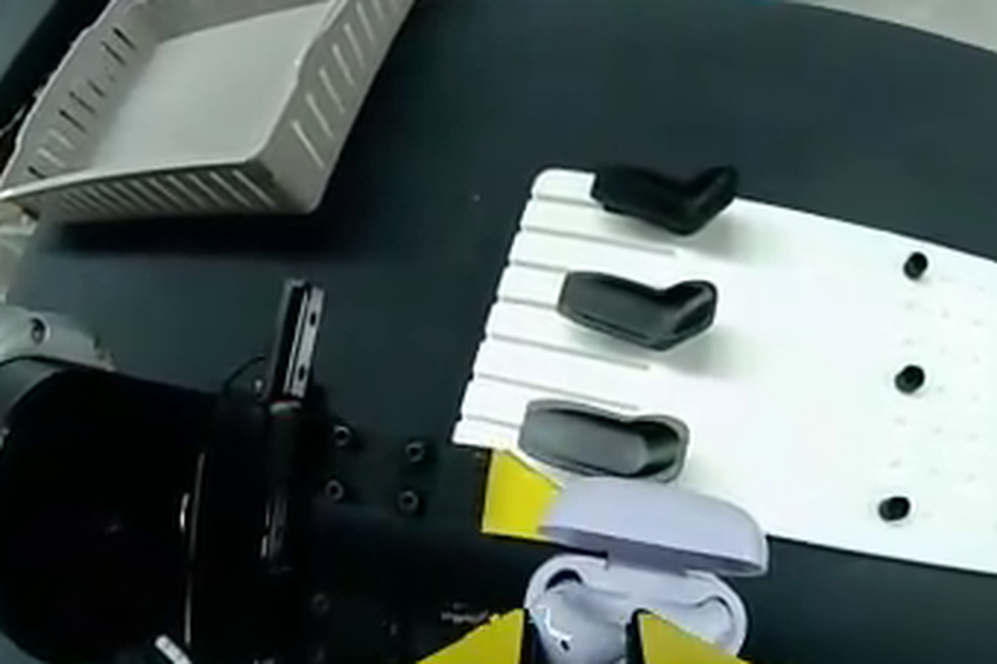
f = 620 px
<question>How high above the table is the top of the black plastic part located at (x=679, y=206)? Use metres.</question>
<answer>0.044 m</answer>
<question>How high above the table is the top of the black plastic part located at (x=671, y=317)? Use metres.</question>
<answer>0.044 m</answer>
